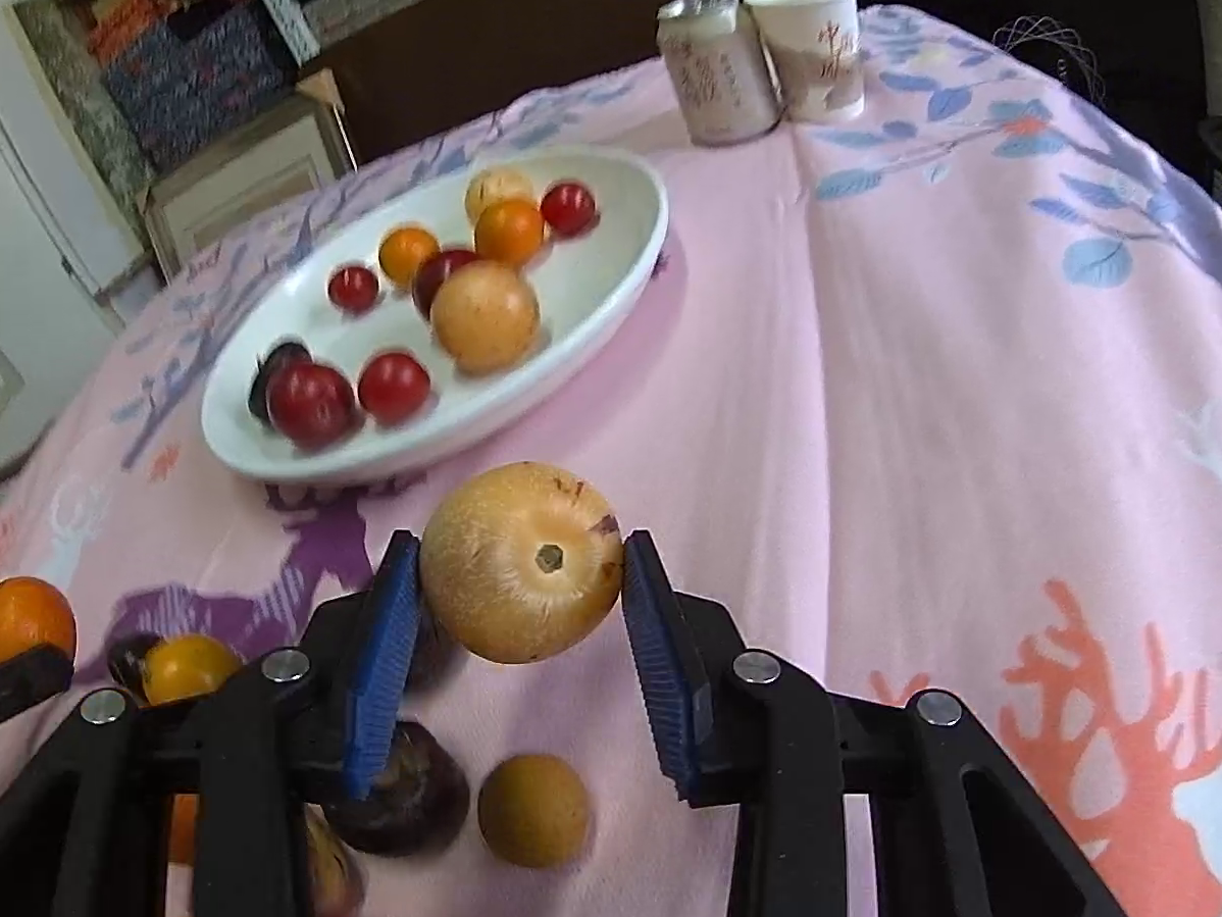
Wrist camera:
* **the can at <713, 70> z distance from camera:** 13 in
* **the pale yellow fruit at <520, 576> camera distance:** 4 in
